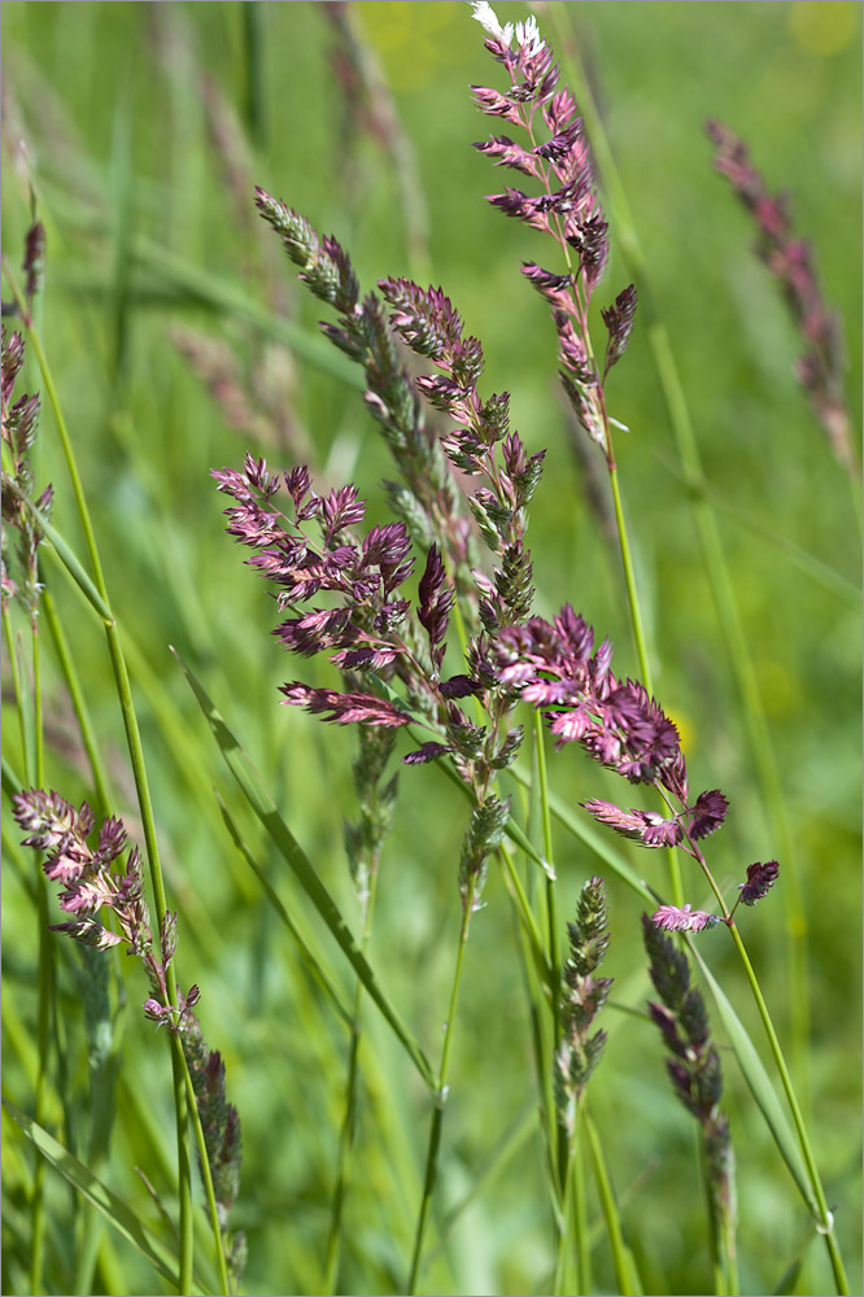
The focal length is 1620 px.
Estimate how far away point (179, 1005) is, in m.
0.230
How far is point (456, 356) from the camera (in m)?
0.216
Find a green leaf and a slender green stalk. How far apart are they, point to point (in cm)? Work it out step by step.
Green leaf: pixel (301, 868), depth ~ 24.5 cm
Slender green stalk: pixel (554, 934), depth ~ 24.8 cm
Difference across the image ~ 4.0 cm
Depth difference = 24.8 - 24.5 = 0.3 cm
Straight-line distance = sqrt(difference across the image**2 + depth difference**2) = sqrt(4.0**2 + 0.3**2) = 4.0 cm
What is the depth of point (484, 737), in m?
0.225
